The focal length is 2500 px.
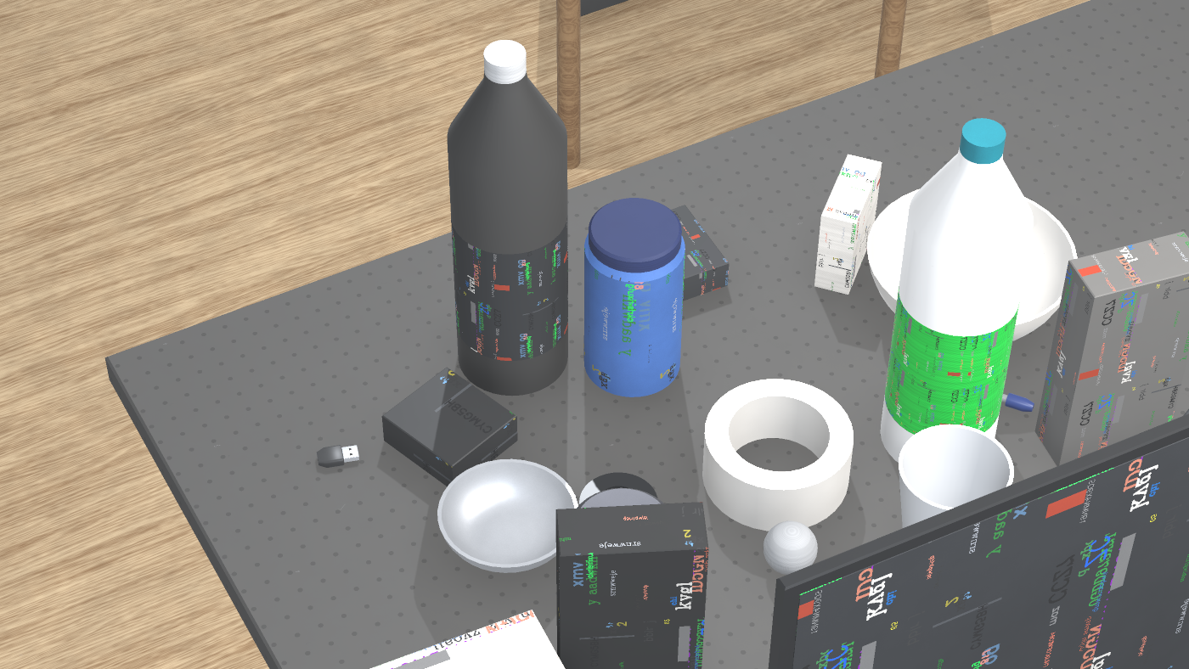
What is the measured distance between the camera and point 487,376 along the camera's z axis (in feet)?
6.41

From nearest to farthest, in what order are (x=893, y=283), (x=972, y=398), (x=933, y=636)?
1. (x=933, y=636)
2. (x=972, y=398)
3. (x=893, y=283)

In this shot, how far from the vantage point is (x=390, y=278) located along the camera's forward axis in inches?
80.83

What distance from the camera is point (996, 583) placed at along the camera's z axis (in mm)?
1292

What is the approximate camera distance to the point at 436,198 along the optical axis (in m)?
3.04

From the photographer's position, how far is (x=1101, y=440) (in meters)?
1.90

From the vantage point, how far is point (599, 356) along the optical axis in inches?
76.20

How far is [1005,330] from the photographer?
1.81 m

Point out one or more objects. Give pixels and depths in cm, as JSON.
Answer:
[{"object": "box", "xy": [1117, 347], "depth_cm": 182.8}]

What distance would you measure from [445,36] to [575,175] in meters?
0.32

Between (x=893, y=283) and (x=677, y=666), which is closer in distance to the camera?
(x=677, y=666)

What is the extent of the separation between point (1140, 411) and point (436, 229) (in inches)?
50.30

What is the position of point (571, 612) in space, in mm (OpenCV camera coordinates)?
(-16, 185, 1664)

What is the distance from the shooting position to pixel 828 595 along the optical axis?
1223mm

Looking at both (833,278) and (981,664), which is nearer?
(981,664)

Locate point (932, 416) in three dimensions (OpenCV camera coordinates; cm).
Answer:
(25.1, 6.1, 186.0)

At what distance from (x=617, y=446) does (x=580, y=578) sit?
298 mm

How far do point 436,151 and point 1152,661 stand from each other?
1.80 metres
